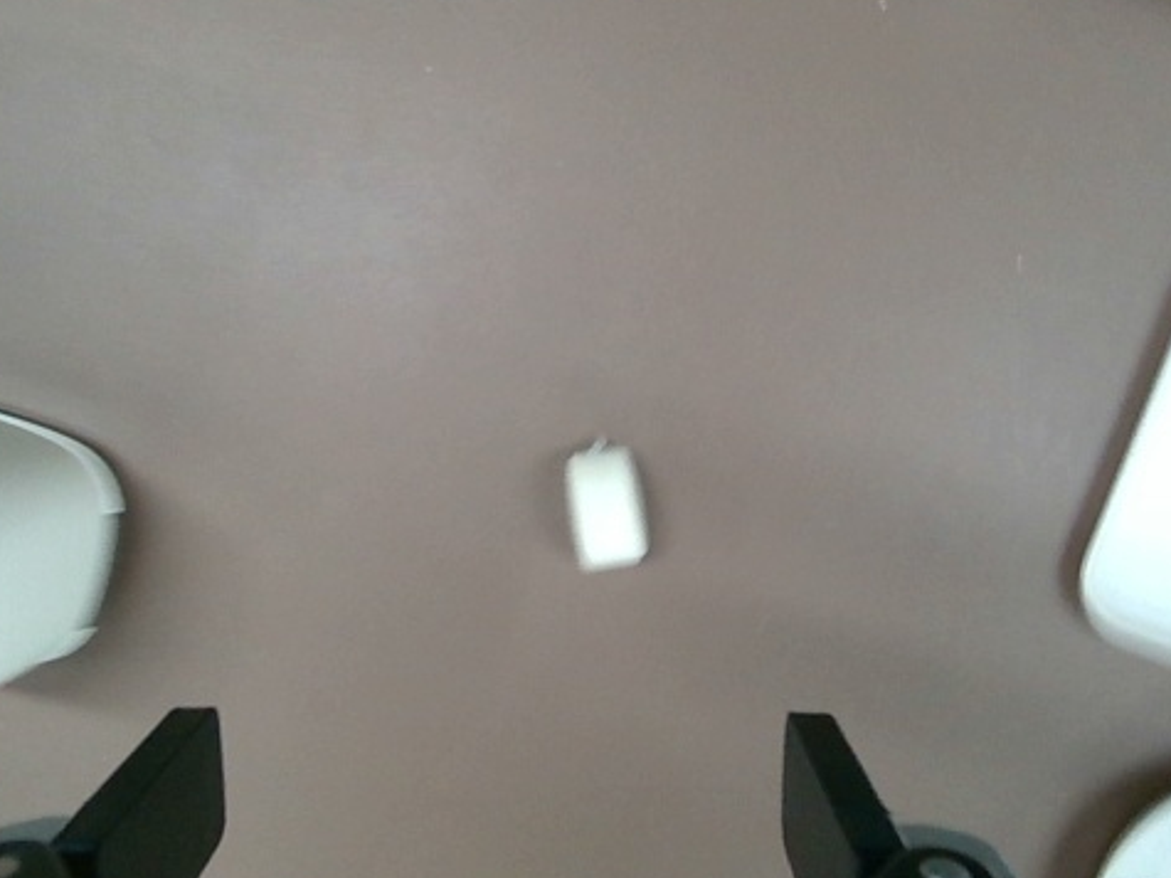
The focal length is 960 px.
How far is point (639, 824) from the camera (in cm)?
55.1
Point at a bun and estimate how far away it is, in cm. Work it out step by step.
Location: (605, 509)
Edges: (597, 442), (615, 569)
Apparent size = sqrt((615 - 597)^2 + (569 - 442)^2) = 128 px
Physical size ≈ 7.0 cm
Distance = focal length * physical size / apparent size = 960 * 7.0 / 128 = 52.5 cm
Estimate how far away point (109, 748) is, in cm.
56.3
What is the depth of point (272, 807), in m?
0.56
